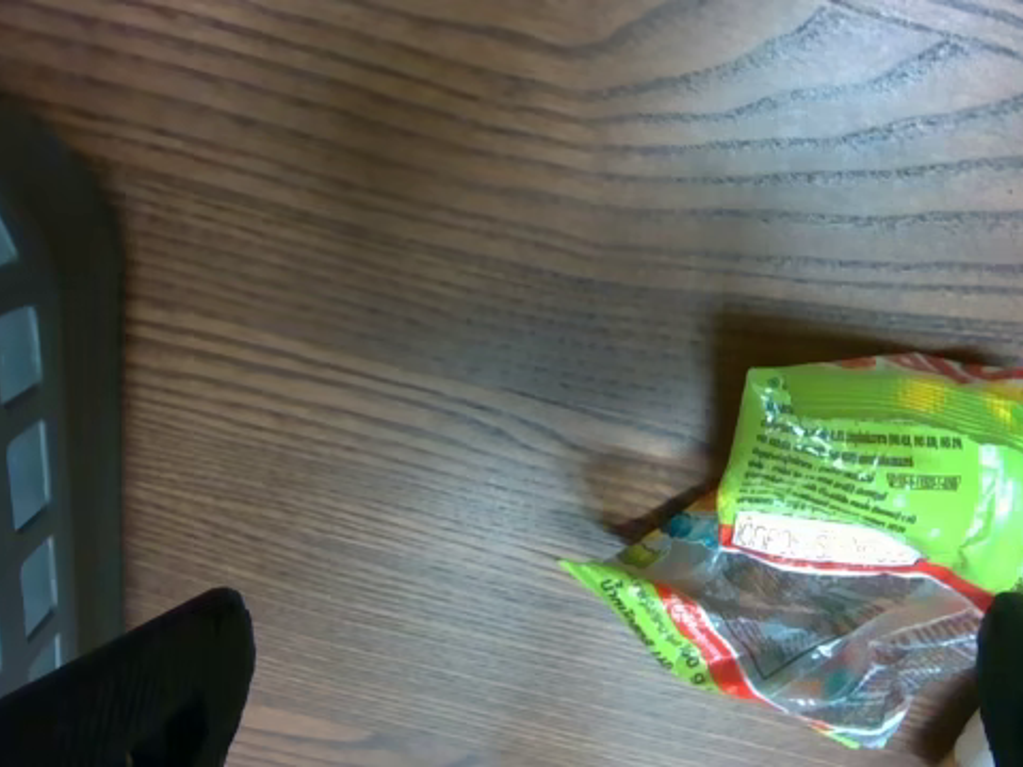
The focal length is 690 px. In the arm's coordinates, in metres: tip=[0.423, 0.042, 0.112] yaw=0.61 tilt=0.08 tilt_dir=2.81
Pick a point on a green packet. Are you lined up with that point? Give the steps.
Green packet: pixel (917, 497)
Going straight down, the gripper lands at: (624, 344)
Error right in the image ≈ 0.071 m
Error up in the image ≈ -0.019 m
Image right, in the arm's axes = (cos(yaw), sin(yaw)) = (cos(0.61), sin(0.61)) = (0.820, 0.573)
Image up, in the arm's axes = (-sin(yaw), cos(yaw)) = (-0.573, 0.820)
Move = error right · image right + error up · image up = 0.071 · (0.820, 0.573) + (-0.019) · (-0.573, 0.820) = (0.069, 0.025) m
Goal = tip + move = (0.423, 0.042) + (0.069, 0.025) = (0.492, 0.067) m
Length of the move = √(0.069² + 0.025²) = 0.073 m
Lined up (within 0.02 m)? 0.073 ≥ 0.02, so no
